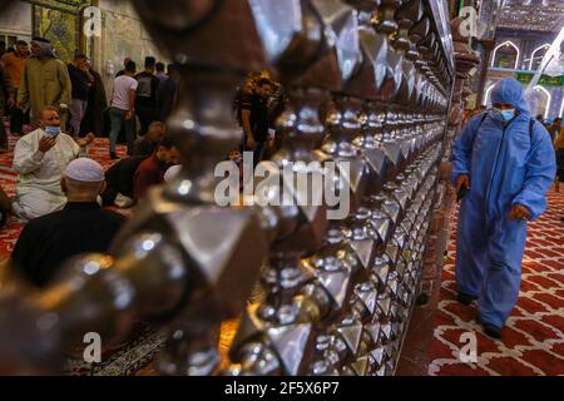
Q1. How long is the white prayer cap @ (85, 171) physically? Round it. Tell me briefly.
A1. Looks like 0.2 m.

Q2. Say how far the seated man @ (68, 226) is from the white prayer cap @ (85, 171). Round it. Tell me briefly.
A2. Looks like 0.4 m.

